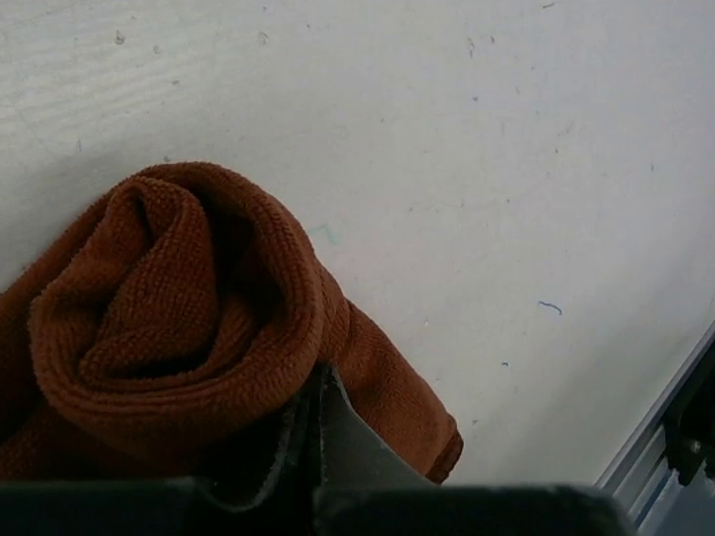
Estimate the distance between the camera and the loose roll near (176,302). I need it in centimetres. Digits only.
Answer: 10.1
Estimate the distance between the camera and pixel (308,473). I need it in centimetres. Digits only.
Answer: 7.7
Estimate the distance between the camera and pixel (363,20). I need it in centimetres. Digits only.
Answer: 18.0
